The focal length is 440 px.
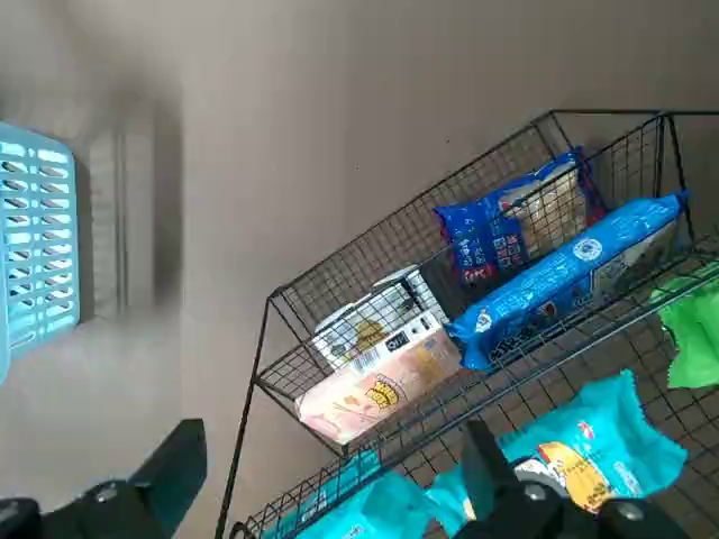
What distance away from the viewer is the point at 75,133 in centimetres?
56.4

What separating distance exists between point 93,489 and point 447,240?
466mm

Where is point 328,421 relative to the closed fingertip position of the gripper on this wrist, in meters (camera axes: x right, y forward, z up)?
(-0.022, 0.249, -0.086)

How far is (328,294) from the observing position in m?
0.58

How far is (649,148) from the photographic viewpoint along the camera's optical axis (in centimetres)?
53.2

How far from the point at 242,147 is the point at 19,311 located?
1.020 ft

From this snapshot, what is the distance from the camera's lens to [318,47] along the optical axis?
1.757 feet

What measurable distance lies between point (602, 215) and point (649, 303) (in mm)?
370

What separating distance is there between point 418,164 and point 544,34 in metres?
0.21

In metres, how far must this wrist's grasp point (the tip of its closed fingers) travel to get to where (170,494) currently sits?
0.06

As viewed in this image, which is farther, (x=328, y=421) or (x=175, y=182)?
(x=175, y=182)

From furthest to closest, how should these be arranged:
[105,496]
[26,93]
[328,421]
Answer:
[26,93], [328,421], [105,496]

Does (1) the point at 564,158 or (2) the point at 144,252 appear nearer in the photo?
(1) the point at 564,158

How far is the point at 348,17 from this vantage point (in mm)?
529

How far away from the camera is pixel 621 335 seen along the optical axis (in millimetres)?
569

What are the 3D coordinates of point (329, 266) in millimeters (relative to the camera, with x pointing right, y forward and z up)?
(-41, 575, 6)

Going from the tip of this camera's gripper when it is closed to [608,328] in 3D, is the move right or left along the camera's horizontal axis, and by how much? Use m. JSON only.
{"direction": "right", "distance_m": 0.117}

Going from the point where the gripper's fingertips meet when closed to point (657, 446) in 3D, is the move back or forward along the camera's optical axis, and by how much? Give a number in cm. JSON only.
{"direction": "forward", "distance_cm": 5.1}

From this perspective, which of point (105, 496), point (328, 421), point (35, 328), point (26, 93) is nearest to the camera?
point (105, 496)

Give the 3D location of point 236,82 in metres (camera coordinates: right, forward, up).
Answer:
(-0.157, 0.546, 0.239)

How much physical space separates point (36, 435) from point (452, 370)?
616 mm

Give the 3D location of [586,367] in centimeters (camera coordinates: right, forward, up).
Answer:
(30.1, 57.6, -12.8)

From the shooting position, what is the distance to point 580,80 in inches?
20.74

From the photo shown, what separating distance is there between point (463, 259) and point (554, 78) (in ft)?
0.82

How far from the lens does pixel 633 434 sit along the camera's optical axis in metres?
0.21

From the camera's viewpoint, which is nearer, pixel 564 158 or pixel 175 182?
pixel 564 158

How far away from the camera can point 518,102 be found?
0.53 meters
